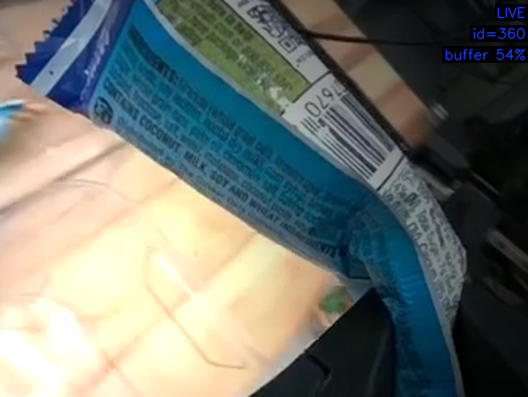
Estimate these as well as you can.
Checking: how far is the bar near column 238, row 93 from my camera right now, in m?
That's 0.086 meters.

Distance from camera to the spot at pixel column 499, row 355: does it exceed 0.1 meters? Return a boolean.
False

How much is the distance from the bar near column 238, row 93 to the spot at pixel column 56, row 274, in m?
It comes to 0.318 meters.

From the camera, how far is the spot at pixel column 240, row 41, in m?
0.087 meters or so.

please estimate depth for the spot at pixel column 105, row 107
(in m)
Somewhere near 0.095 meters.

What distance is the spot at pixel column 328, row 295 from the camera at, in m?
About 0.459 meters.

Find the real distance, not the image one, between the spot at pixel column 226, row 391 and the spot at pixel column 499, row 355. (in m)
Estimated: 0.332 meters.

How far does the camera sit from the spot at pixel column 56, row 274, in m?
Approximately 0.372 meters.

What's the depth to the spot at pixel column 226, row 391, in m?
0.377 meters, roughly.

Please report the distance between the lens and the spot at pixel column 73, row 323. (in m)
Roughly 0.359 meters.

